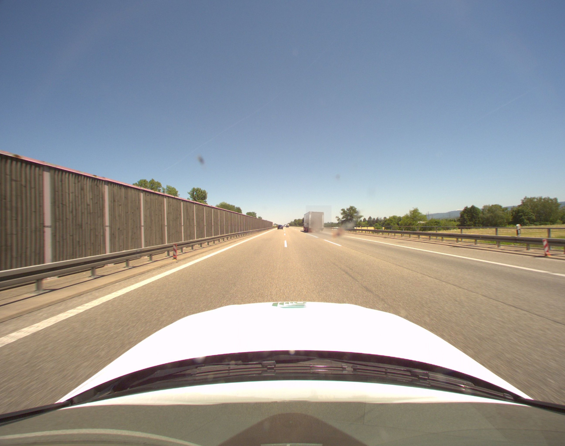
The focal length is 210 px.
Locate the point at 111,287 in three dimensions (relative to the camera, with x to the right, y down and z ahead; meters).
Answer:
(-4.46, 1.64, 5.38)

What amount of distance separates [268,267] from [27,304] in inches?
216

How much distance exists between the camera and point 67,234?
260 inches

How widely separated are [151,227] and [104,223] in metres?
2.75

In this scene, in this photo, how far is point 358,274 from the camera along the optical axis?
20.3 ft

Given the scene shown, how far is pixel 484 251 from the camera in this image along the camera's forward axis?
10.9 m

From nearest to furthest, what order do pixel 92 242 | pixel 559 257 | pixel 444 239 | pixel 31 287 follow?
pixel 31 287 < pixel 92 242 < pixel 559 257 < pixel 444 239

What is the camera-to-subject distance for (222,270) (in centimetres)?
722

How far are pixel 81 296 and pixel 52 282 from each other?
2.05 metres

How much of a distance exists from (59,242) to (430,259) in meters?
12.9

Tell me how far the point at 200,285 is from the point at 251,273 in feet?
5.49

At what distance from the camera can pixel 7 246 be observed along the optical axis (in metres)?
5.16

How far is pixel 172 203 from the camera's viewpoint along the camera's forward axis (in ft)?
42.3

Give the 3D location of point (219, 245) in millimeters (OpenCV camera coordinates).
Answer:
(-4809, 1699, 15116)

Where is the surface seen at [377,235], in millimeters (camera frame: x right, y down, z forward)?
(10542, 1585, 24586)

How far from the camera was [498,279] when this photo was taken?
546 centimetres

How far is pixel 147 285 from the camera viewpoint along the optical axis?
5.55 meters

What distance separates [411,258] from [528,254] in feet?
17.6

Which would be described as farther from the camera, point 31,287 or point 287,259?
point 287,259

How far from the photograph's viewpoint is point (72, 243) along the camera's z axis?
22.2ft

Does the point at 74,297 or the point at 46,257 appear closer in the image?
the point at 74,297

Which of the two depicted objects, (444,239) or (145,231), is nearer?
(145,231)

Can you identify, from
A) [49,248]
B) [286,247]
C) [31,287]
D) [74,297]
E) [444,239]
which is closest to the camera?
[74,297]
